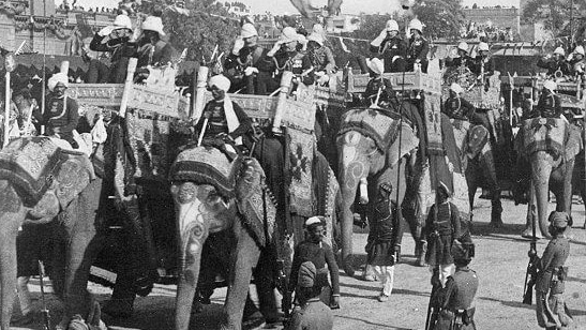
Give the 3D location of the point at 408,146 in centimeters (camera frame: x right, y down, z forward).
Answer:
(155, -25, 1697)

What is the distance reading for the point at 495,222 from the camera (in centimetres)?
2232

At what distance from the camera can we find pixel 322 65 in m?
20.8

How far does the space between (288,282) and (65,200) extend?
2.49m

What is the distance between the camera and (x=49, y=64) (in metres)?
28.2

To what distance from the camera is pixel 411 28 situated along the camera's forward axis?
18557 millimetres

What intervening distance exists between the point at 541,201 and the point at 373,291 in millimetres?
5538

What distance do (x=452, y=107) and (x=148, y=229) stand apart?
876 cm

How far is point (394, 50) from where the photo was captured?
18306 mm

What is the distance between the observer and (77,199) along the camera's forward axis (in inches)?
510

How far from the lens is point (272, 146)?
12993 mm

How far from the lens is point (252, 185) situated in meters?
12.4

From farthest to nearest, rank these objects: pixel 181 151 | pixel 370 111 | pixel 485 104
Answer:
pixel 485 104 > pixel 370 111 > pixel 181 151

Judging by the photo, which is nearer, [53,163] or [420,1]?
[53,163]

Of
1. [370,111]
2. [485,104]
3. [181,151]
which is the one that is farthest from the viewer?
[485,104]

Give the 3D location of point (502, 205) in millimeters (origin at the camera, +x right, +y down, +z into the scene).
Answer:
(4339, 830, 26163)

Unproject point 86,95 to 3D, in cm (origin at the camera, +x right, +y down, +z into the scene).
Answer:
(-220, -74, 1349)

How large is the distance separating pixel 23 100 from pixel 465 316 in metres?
17.4

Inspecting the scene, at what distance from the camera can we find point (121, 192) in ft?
42.5

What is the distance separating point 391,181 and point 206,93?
454cm

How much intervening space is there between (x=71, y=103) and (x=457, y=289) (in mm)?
4554

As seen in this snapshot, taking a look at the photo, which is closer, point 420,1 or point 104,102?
point 104,102

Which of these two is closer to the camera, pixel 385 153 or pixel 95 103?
pixel 95 103
